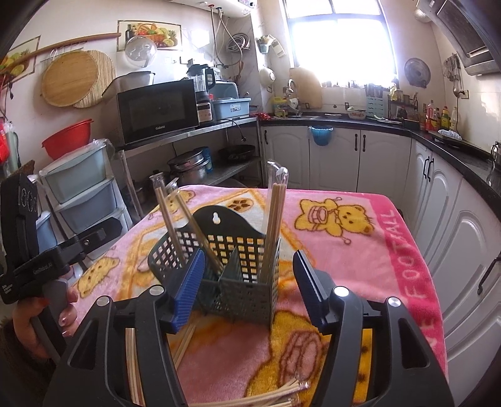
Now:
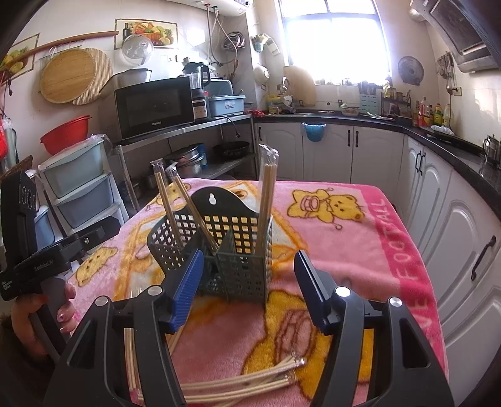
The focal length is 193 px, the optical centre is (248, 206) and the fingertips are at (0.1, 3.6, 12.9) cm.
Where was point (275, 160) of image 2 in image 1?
[284, 180]
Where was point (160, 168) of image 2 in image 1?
[160, 183]
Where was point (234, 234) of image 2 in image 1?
[239, 254]
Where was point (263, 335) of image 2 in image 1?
[267, 357]
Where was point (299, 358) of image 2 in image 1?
[303, 382]
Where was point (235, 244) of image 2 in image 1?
[240, 264]
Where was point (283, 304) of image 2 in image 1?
[288, 326]
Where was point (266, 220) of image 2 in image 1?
[274, 243]
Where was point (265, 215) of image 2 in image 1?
[272, 238]
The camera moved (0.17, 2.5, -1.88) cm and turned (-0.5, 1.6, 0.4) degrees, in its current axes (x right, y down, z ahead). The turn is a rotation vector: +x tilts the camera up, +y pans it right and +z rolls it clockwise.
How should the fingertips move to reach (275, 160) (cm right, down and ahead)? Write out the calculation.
In image 1: (284, 180)
Lens distortion: too large to triangulate
Depth by eye ≈ 22.8 cm
Right of the camera ≈ 3.3 cm
Down from the camera ≈ -5.6 cm
Offset = (right, down, depth) - fingertips = (3.3, -5.6, 22.8) - (0.1, 3.6, 12.9) = (3.2, -9.2, 9.9) cm
Between the fingers? no
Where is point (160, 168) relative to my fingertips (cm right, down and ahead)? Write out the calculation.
In image 1: (160, 183)
Lens distortion: too large to triangulate
Depth by eye ≈ 28.1 cm
Right of the camera ≈ -14.1 cm
Down from the camera ≈ -6.1 cm
Offset = (right, down, depth) - fingertips = (-14.1, -6.1, 28.1) - (0.1, 3.6, 12.9) = (-14.2, -9.7, 15.2) cm
Between the fingers? no
